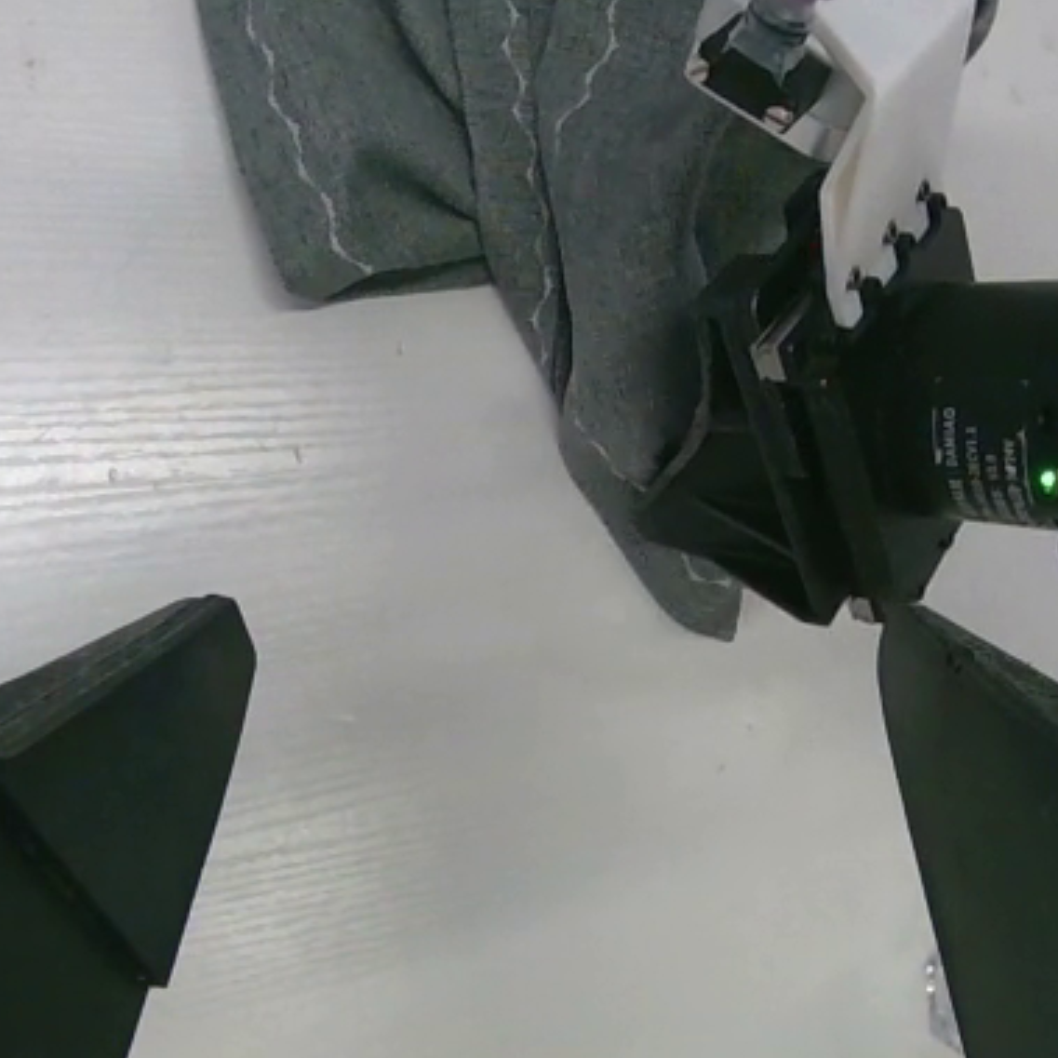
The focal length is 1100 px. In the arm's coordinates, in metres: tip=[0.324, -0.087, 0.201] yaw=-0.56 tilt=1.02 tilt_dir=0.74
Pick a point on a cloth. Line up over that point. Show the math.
Cloth: pixel (448, 6)
Spot straight below the gripper: (329, 593)
Error right in the picture ≈ 0.031 m
Error up in the picture ≈ 0.184 m
Picture right, in the arm's axes = (cos(yaw), sin(yaw)) = (cos(-0.56), sin(-0.56)) = (0.847, -0.531)
Picture up, in the arm's axes = (-sin(yaw), cos(yaw)) = (0.531, 0.847)
Move = error right * picture right + error up * picture up = 0.031 * (0.847, -0.531) + 0.184 * (0.531, 0.847) = (0.124, 0.139) m
Goal = tip + move = (0.324, -0.087) + (0.124, 0.139) = (0.448, 0.052) m
Distance to move = sqrt(0.124^2 + 0.139^2) = 0.186 m
Already lined up (within 0.02 m)? 0.186 >= 0.02, so no
